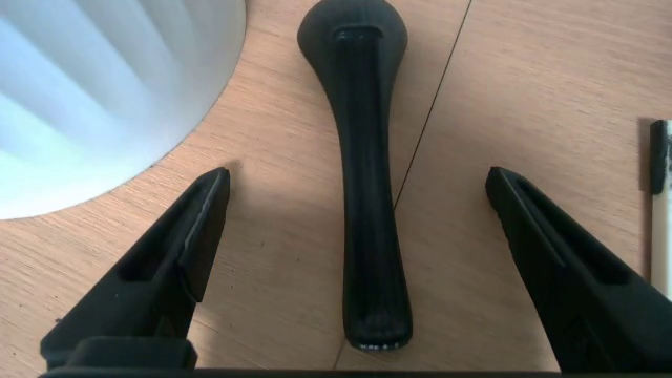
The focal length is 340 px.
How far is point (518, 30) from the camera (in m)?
0.163
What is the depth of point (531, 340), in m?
0.121
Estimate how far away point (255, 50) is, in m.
0.159
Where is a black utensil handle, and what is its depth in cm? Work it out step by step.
Position in the image: (376, 305)
Opposite edges: (365, 28), (378, 349)
Apparent size = √((378 - 365)² + (349 - 28)²) = 321 px
Physical size ≈ 11.9 cm
Distance = focal length × physical size / apparent size = 340 × 11.9 / 321 = 12.6 cm
